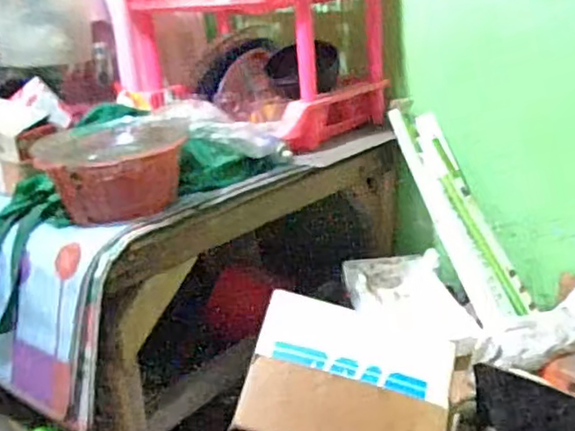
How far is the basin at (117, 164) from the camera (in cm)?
87.5
